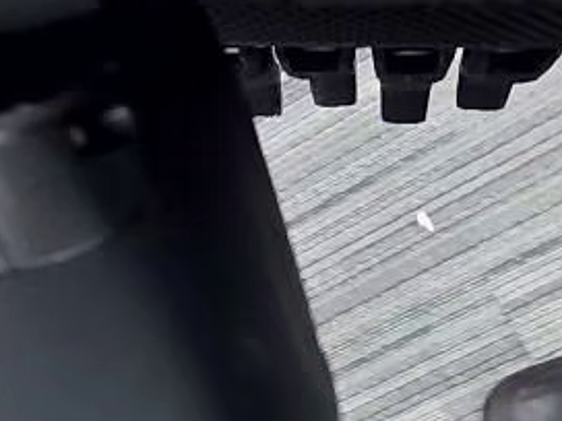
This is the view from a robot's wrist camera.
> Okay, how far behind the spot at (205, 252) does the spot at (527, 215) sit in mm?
about 518 mm
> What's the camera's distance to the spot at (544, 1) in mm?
about 62 mm
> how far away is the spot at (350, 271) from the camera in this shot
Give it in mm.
about 625 mm
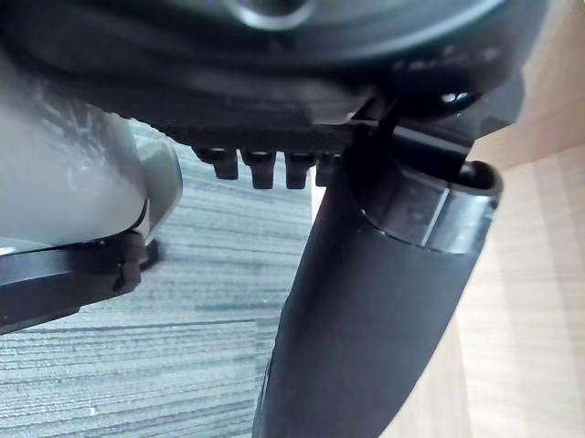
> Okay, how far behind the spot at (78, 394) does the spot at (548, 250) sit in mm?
about 155 mm
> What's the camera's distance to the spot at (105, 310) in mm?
about 376 mm
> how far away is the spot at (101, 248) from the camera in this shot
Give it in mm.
about 123 mm
